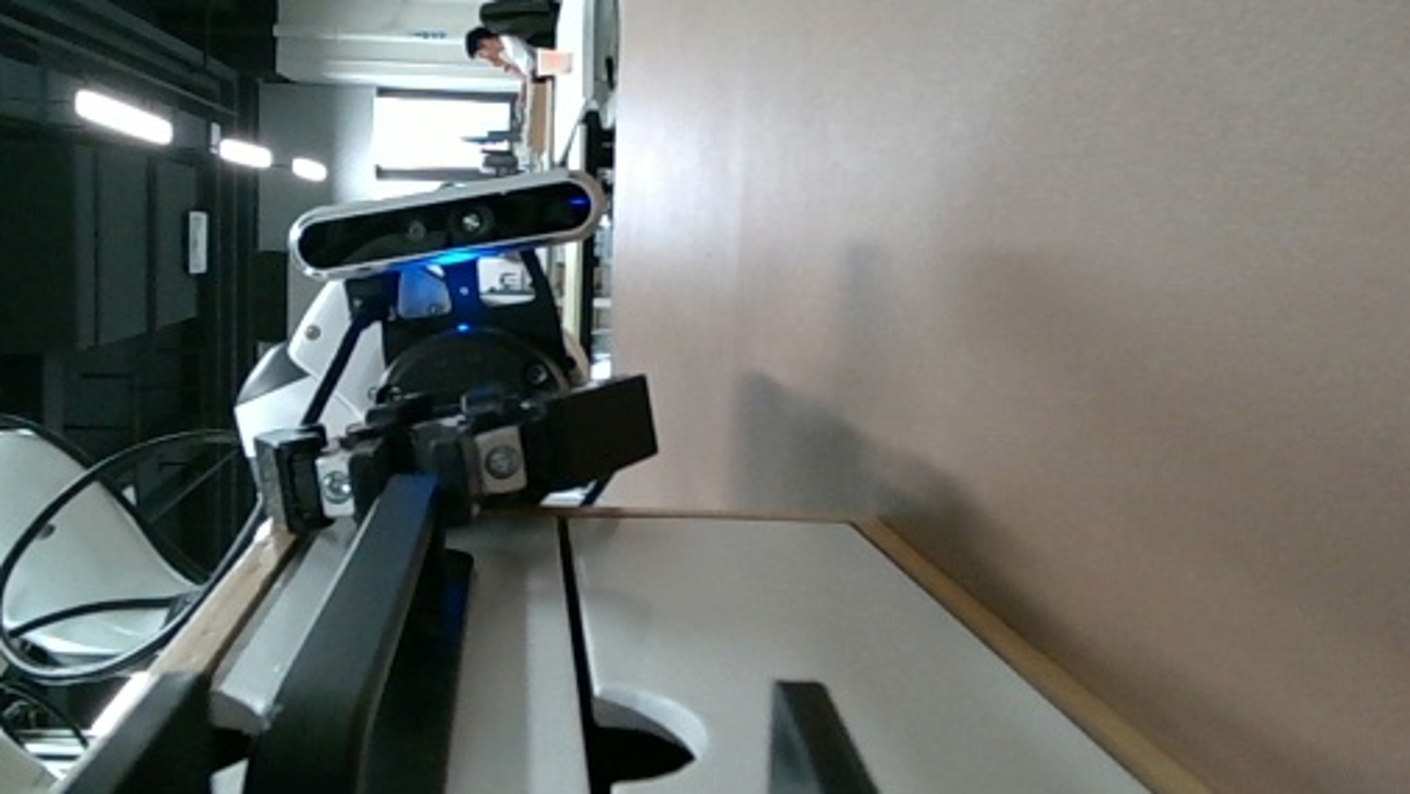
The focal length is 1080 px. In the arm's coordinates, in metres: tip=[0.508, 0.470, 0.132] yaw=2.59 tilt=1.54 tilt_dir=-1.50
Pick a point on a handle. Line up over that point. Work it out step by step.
Handle: pixel (363, 678)
Going straight down, the gripper lands at: (1331, 718)
Gap right in the picture ≈ 0.018 m, after correcting for the viewing angle (in raw pixels, the point is left of the landing spot)
Gap up in the picture ≈ -0.005 m, after correcting for the viewing angle (in raw pixels, the point is above the landing spot)
Picture right, in the arm's axes = (cos(yaw), sin(yaw)) = (cos(2.59), sin(2.59)) = (-0.852, 0.524)
Picture up, in the arm's axes = (-sin(yaw), cos(yaw)) = (-0.524, -0.852)
Move = gap right × picture right + gap up × picture up = 0.018 × (-0.852, 0.524) + (-0.005) × (-0.524, -0.852) = (-0.013, 0.014) m
Target = tip + move = (0.508, 0.470) + (-0.013, 0.014) = (0.495, 0.484) m
Length of the move = √((-0.013)² + 0.014²) = 0.019 m
Already lined up (within 0.02 m)? 0.019 < 0.02, so yes
